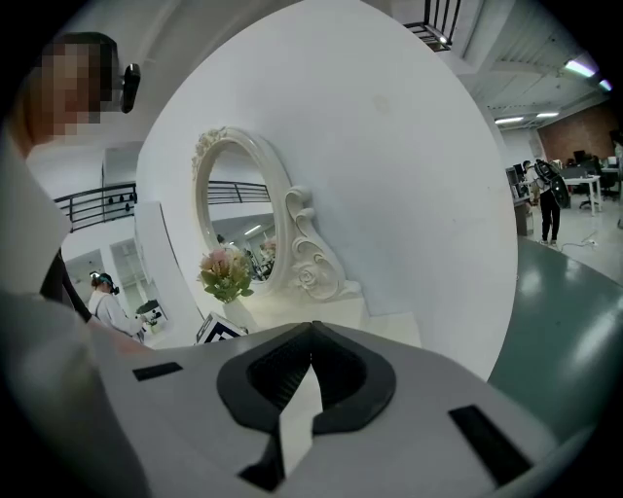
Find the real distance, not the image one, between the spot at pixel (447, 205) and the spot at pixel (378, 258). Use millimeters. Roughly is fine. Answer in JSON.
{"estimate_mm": 207}
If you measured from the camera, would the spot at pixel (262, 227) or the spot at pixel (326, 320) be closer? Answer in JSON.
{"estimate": "spot at pixel (326, 320)"}
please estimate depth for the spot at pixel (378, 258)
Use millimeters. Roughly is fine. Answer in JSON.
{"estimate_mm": 356}
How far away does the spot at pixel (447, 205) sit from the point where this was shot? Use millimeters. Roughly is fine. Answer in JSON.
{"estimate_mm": 254}
